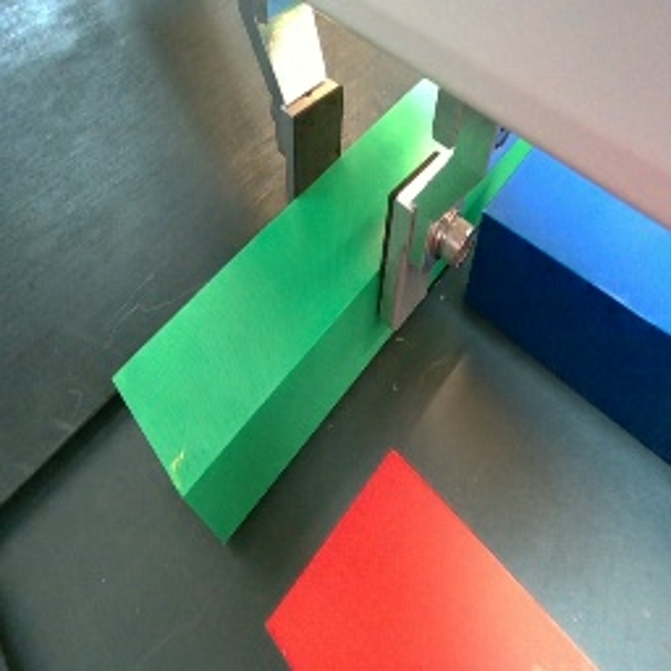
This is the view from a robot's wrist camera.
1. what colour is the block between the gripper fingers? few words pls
bright green
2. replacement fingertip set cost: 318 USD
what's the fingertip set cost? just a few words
318 USD
3. Ranking the red block seen at [433, 577] and point [129, 300] by distance from the camera, which comes out farther?
point [129, 300]
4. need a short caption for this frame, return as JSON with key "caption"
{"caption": "Gripper jaws around a block on a dark surface, with two other blocks nearby"}
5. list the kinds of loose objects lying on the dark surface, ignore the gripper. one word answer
blocks
